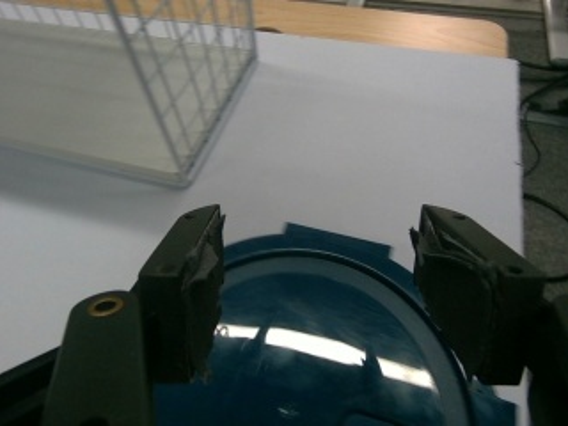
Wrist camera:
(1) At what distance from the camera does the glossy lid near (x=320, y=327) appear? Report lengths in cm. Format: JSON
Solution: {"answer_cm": 22.0}
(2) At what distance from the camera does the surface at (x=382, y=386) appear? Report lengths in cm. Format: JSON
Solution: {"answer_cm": 20.2}
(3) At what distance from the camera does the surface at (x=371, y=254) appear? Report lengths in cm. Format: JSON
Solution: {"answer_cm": 24.4}
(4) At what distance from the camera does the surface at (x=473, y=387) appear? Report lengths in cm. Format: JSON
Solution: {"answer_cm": 20.0}
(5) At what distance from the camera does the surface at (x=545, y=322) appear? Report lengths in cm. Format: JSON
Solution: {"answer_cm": 6.7}
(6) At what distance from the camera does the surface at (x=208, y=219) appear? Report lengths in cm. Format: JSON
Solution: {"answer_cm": 9.3}
